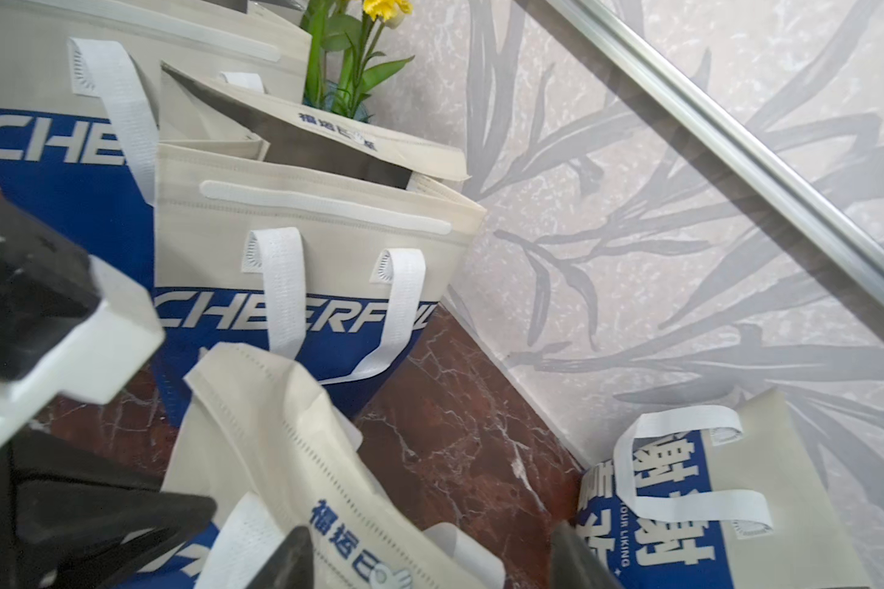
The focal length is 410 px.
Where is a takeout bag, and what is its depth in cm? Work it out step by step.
Position in the image: (315, 234)
Edge pixels: (156, 243), (463, 257)
Size in pixels = √((463 − 156)² + (257 − 243)²) = 307 px
Real size ≈ 19.3 cm
Depth = focal length × real size / size in pixels = 410 × 19.3 / 307 = 25.8 cm
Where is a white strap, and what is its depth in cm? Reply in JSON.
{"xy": [109, 67], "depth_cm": 25.5}
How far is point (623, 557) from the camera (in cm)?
39.9
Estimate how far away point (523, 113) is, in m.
0.542
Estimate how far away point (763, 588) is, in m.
0.307
